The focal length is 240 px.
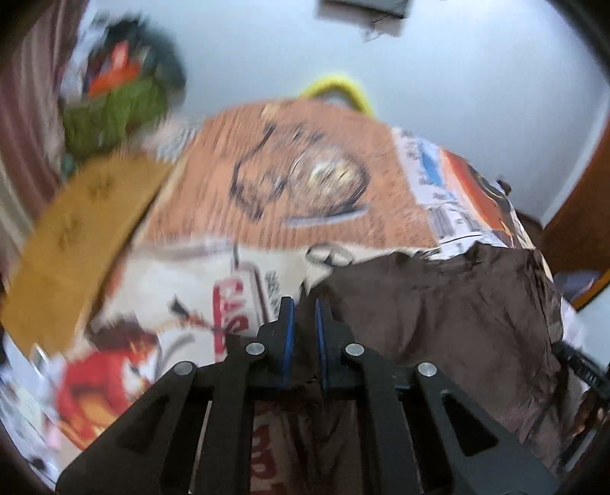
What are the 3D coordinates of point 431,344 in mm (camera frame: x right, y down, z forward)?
(110, 87, 172)

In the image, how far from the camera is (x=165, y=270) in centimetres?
24.7

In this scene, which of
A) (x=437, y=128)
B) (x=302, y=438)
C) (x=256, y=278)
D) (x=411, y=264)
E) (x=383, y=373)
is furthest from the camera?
(x=437, y=128)

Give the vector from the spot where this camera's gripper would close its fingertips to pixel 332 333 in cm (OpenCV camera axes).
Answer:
(1.1, 0.1, -4.1)

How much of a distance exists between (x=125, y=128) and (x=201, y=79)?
1.933 feet

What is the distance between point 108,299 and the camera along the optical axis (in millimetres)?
210

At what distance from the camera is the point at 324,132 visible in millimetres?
414

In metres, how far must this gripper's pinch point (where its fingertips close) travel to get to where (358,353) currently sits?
0.06

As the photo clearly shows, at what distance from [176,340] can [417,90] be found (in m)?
1.36

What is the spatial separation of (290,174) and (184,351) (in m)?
0.30

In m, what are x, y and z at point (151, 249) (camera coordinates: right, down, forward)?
(-0.201, 0.004, 0.257)

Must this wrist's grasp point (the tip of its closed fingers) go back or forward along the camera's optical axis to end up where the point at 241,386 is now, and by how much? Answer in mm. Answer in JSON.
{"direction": "back", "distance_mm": 72}

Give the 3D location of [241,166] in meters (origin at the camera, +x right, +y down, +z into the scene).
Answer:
(-0.109, -0.134, 0.369)

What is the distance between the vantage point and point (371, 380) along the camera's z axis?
6.0 centimetres

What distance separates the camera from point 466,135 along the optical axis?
3.439ft

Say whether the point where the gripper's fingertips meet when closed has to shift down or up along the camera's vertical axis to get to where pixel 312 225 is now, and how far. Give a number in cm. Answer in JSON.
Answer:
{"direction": "up", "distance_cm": 6.3}

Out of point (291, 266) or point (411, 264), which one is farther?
point (291, 266)

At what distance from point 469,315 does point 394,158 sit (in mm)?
331

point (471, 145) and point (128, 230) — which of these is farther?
point (471, 145)

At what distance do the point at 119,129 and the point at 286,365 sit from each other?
49.73 inches

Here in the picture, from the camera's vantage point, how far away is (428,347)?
0.17 m

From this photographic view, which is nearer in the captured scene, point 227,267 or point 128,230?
point 227,267

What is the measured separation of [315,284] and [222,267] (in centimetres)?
12.3

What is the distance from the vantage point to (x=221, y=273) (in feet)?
0.90

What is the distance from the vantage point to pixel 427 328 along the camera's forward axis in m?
0.18

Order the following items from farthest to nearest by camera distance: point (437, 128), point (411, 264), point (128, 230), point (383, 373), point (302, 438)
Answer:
point (437, 128) > point (128, 230) > point (411, 264) > point (302, 438) > point (383, 373)

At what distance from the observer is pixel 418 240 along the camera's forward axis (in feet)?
0.97
